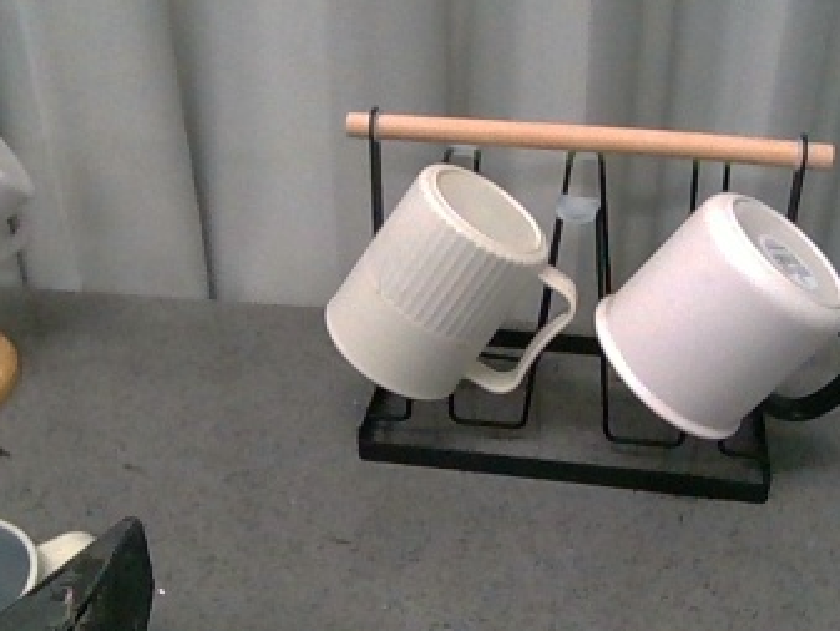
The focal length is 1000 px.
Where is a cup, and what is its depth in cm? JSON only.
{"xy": [432, 290], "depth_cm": 48.0}
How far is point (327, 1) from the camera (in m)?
0.585
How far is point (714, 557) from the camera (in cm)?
49.4
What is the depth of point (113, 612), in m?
0.088
